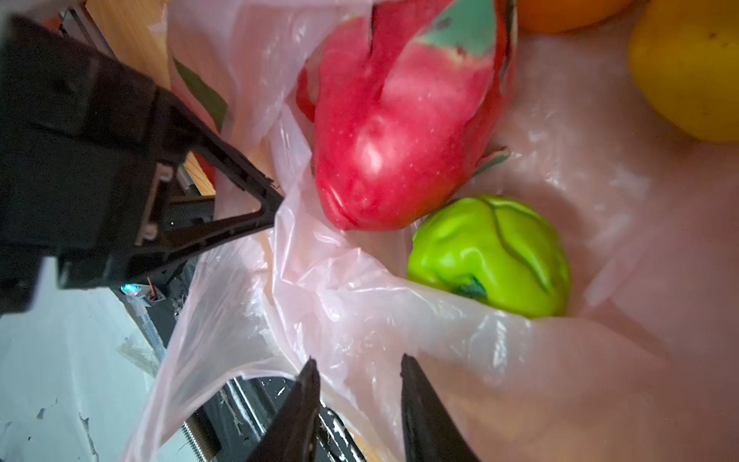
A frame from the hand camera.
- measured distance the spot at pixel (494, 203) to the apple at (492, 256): 0.9 inches
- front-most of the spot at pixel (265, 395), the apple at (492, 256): the apple at (492, 256)
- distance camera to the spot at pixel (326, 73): 3.9 inches
